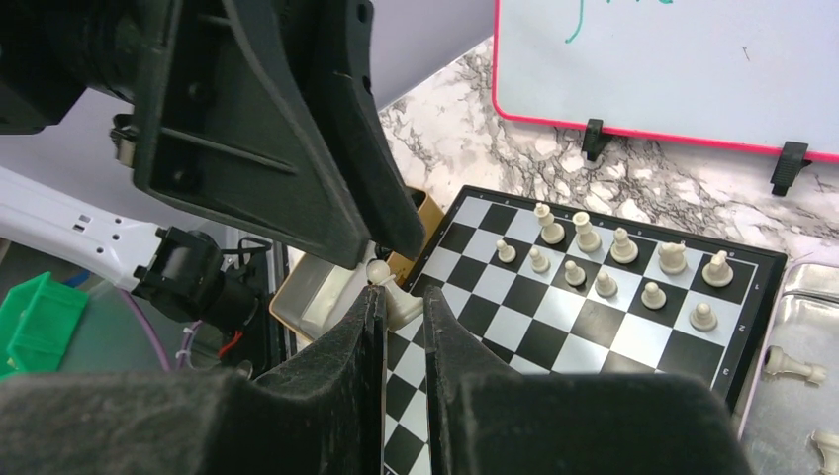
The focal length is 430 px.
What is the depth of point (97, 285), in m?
0.808
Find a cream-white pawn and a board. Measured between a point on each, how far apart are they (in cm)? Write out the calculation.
Cream-white pawn: at (403, 304), depth ≈ 15.4 cm
Board: at (557, 331), depth ≈ 33.6 cm
Gap across the image ≈ 12.3 cm
Depth gap = 33.6 - 15.4 = 18.2 cm
Straight-line distance = √(gap across the image² + depth gap²) = √(12.3² + 18.2²) = 22.0 cm
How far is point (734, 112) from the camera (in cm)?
32.7
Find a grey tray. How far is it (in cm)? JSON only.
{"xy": [791, 408], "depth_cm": 25.7}
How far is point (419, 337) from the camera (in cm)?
39.4
